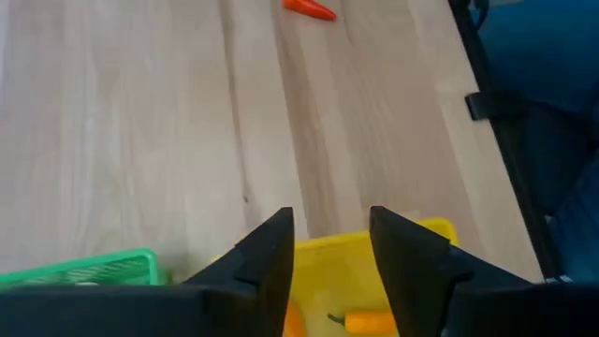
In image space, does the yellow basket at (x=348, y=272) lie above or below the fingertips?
Below.
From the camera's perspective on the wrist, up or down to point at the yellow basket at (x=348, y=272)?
Down.
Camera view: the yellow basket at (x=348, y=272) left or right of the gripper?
Right.
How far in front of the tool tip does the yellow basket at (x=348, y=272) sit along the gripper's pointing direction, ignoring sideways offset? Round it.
9cm.
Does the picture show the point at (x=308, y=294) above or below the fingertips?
Below.
